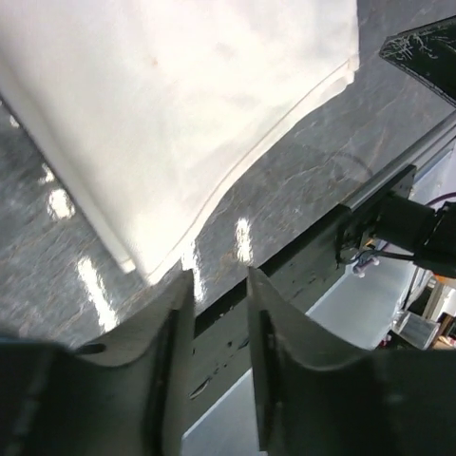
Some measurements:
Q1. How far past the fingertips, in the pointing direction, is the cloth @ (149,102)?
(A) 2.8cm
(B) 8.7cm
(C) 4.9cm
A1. (B)

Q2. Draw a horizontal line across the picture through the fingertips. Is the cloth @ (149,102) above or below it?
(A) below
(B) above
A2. (B)

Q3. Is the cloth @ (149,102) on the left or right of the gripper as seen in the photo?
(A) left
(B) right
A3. (A)

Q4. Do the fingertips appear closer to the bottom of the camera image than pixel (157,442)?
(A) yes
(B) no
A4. (B)

